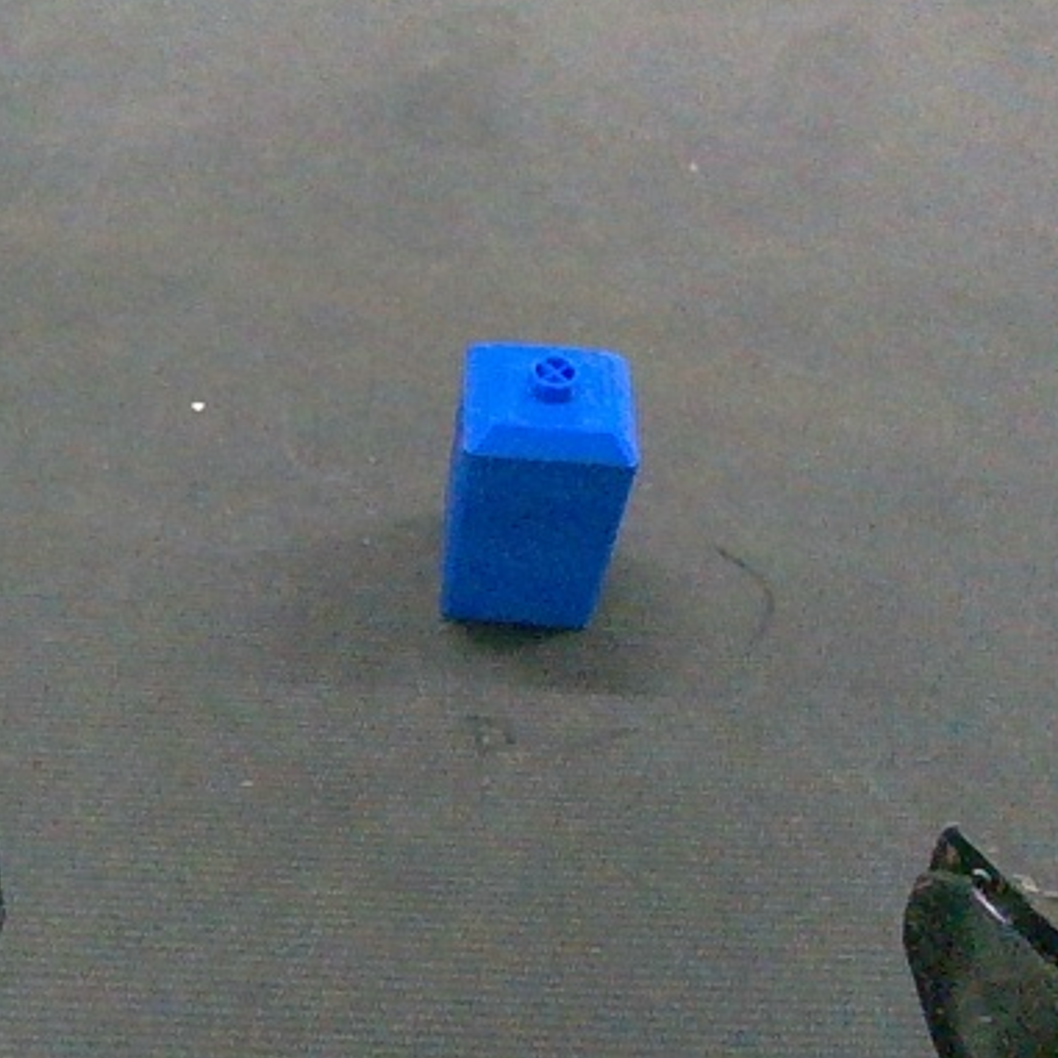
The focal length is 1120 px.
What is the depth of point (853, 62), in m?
0.623
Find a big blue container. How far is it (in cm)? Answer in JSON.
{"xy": [542, 479], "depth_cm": 28.4}
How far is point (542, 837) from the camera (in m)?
0.282
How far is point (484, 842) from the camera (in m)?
0.280
